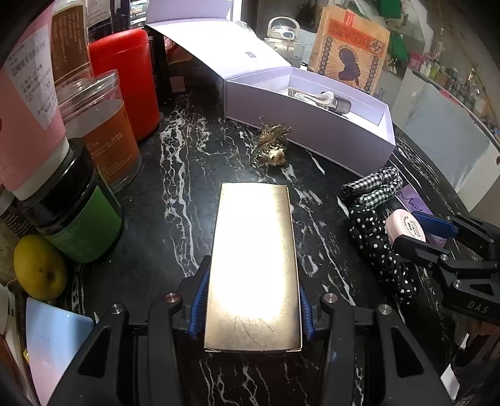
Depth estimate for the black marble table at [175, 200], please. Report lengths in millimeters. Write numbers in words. one hundred fifty-nine millimetres
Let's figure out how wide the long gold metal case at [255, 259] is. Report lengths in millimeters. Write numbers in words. forty-four millimetres
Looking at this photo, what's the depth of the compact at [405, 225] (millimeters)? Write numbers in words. one hundred twenty-five millimetres
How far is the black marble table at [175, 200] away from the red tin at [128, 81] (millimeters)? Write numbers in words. one hundred fifty-two millimetres
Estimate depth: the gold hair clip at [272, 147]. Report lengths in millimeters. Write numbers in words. one hundred seventy-nine millimetres
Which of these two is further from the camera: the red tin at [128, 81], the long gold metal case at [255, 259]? the red tin
